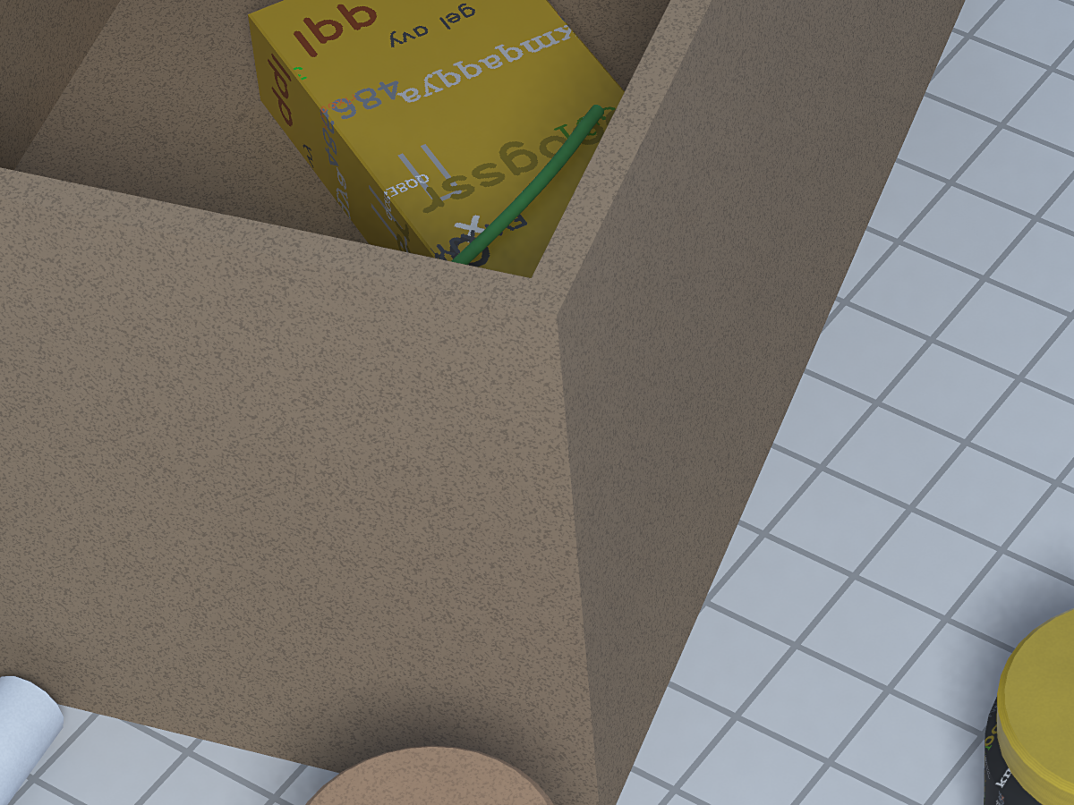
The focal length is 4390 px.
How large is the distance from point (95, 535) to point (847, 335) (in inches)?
11.22

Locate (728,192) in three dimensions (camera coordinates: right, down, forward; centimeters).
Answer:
(5.6, -6.1, 128.7)

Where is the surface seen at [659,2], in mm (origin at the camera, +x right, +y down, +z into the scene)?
(43, -142, 1553)

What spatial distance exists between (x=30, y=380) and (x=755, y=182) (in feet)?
0.753

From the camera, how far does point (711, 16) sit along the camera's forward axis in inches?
48.32

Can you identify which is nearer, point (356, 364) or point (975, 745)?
point (356, 364)

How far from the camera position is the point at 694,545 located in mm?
1336

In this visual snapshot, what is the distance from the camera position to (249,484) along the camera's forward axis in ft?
4.065

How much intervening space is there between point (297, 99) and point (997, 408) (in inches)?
10.34

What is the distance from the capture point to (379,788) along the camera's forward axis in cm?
113.2

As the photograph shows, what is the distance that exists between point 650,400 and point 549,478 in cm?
6.9

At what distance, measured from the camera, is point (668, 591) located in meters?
1.316

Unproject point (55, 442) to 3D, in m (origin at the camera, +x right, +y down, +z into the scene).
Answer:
(-0.138, 0.011, 1.256)

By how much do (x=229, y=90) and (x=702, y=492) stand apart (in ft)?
0.958

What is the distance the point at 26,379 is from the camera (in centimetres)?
124.0

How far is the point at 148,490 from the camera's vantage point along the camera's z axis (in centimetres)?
125.7

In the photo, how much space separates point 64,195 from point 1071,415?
0.376 meters

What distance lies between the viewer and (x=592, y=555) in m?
1.226

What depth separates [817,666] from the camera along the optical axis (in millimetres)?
1342

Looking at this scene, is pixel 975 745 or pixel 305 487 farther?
pixel 975 745
